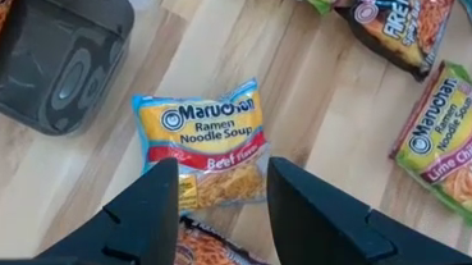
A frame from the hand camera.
When pixel columns are numbered from the left, which object has the smaller column index, the Lime Chili Shrimp packet at (463, 135) or the yellow pack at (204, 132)?
=> The yellow pack.
If an object sitting exactly at the photo's centre swapped places with the Lime Chili Shrimp packet at (463, 135), which way would that object move, left or right?
=> Right.
